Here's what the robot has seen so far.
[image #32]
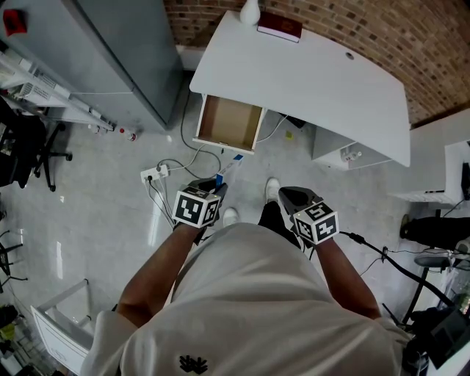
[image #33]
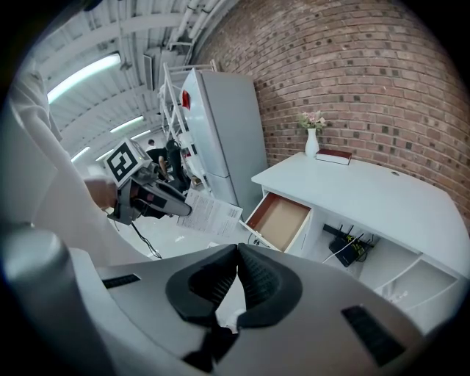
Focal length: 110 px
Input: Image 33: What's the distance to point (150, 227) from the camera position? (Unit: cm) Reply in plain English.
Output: Somewhere near 183.4 cm.
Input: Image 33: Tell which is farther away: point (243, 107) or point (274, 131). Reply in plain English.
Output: Point (274, 131) is the more distant one.
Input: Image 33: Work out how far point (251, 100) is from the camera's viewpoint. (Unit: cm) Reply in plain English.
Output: 94.3 cm.
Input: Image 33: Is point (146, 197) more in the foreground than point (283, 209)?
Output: Yes.
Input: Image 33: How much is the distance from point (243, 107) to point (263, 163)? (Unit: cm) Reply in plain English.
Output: They're about 64.8 cm apart.
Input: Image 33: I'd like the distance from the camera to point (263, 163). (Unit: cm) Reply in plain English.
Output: 128.9 cm or so.
